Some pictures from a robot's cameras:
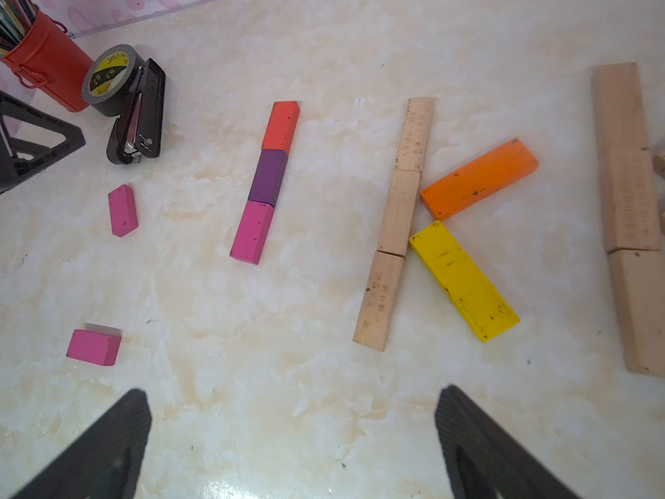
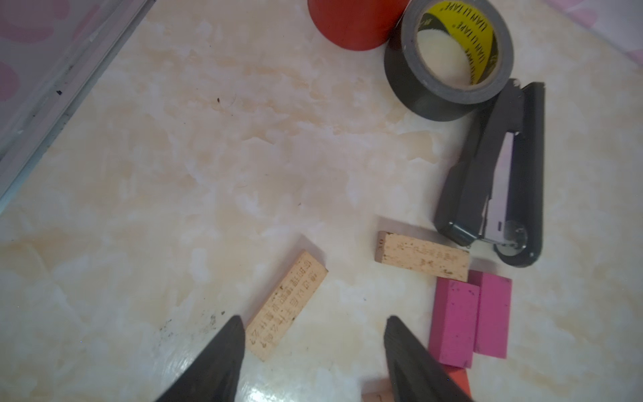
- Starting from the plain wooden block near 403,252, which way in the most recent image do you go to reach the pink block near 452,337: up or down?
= down
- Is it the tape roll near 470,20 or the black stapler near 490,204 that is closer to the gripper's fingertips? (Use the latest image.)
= black stapler
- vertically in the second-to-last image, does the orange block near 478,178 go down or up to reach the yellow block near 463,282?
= down
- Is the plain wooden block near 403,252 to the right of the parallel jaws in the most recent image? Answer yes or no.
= yes
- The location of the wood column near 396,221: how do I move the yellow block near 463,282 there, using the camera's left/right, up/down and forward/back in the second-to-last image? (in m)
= 0.041 to the left / 0.045 up / 0.034 forward
